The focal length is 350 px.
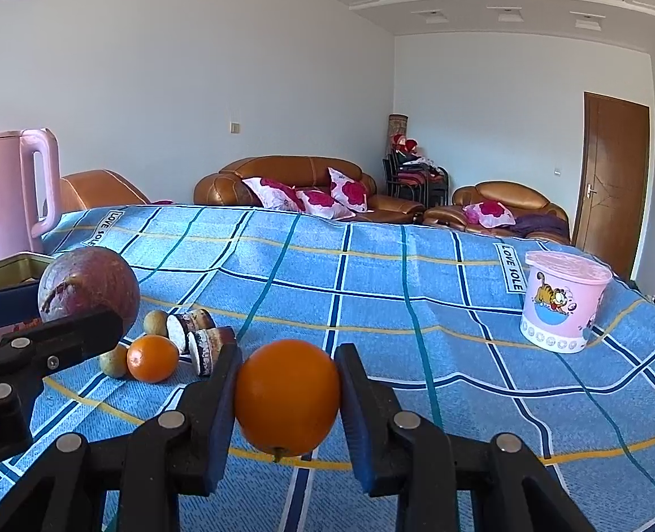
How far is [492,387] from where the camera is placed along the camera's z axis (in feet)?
0.775

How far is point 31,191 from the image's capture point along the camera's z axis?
384 mm

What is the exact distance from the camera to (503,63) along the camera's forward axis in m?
3.357

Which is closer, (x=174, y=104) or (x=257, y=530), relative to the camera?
(x=257, y=530)

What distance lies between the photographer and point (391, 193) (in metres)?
4.074

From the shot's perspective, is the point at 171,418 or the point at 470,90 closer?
the point at 171,418

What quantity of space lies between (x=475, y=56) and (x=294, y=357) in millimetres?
4790

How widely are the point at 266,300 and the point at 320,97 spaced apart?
3.542 metres

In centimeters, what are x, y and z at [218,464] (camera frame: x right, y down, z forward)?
(-2.5, 4.9, 7.3)

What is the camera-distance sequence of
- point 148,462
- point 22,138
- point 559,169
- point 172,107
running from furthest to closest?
point 559,169 > point 172,107 > point 22,138 > point 148,462

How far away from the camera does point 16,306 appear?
11.2 centimetres

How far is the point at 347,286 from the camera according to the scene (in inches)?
15.81

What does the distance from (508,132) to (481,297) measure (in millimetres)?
4089

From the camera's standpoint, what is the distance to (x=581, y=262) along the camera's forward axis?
1.008 ft

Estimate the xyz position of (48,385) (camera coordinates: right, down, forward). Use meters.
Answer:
(-0.195, 0.087, 0.176)

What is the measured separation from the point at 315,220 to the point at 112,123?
7.398 ft

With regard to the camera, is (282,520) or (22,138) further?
(22,138)

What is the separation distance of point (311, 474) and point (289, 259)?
0.999ft

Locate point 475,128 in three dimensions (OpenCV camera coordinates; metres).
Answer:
(1.875, -1.683, 3.803)

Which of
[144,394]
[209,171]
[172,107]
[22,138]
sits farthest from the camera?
[209,171]

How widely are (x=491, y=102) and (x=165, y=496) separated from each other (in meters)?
4.589

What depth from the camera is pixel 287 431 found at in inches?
3.62

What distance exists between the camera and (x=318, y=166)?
3.250 metres
